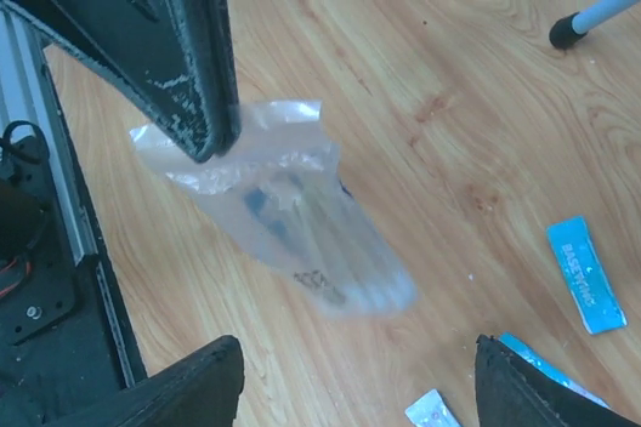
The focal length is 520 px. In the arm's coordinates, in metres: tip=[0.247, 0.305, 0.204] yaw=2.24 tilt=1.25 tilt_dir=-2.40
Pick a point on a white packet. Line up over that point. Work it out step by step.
White packet: at (270, 191)
Spot straight below the gripper: (434, 423)
Offset right in the image ≈ -0.019 m
Offset up in the image ≈ 0.043 m
Image right, in the arm's axes = (cos(yaw), sin(yaw)) = (cos(2.24), sin(2.24)) = (-0.620, 0.784)
Image up, in the arm's axes = (-sin(yaw), cos(yaw)) = (-0.784, -0.620)
Move = offset right × image right + offset up × image up = -0.019 × (-0.620, 0.784) + 0.043 × (-0.784, -0.620) = (-0.022, -0.042) m
Target = tip + move = (0.247, 0.305) + (-0.022, -0.042) = (0.225, 0.263) m
Length of the move = √((-0.022)² + (-0.042)²) = 0.047 m
Lined up already (within 0.02 m)? 0.047 ≥ 0.02, so no
